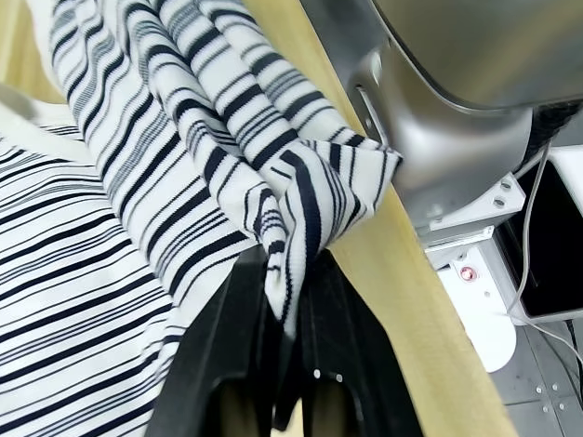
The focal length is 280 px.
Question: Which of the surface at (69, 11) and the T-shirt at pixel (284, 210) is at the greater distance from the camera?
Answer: surface at (69, 11)

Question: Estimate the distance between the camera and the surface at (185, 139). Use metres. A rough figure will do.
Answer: 0.13

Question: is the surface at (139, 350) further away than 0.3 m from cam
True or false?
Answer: false

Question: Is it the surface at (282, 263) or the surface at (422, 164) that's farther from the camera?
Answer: surface at (422, 164)

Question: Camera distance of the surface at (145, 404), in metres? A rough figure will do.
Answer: 0.11

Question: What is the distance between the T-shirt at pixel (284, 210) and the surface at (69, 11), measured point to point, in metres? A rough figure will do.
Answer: 0.22

